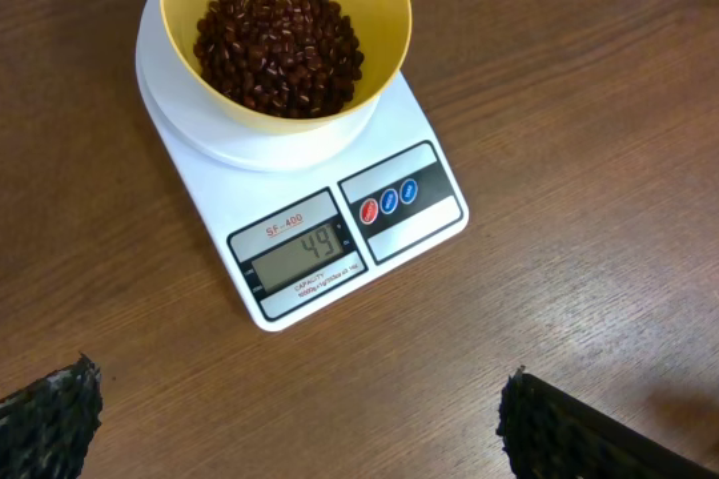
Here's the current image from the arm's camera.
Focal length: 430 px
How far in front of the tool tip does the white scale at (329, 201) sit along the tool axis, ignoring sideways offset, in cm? About 17.0 centimetres
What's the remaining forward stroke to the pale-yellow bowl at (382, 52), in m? About 0.179 metres
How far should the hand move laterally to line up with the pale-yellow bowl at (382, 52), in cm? 4.0 centimetres to the right
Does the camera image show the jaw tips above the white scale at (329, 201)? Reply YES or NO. NO
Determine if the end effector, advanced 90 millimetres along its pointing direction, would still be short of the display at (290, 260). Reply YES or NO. YES
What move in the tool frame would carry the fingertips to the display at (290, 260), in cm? 1.0 centimetres to the left, 4.9 centimetres down, 15.0 centimetres forward
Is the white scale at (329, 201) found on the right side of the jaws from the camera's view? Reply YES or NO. YES
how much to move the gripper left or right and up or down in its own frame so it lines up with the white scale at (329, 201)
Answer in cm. 1.3 centimetres to the right, 2.0 centimetres down
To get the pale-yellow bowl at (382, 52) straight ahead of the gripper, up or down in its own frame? Up
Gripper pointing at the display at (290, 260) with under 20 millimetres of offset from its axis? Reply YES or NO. NO
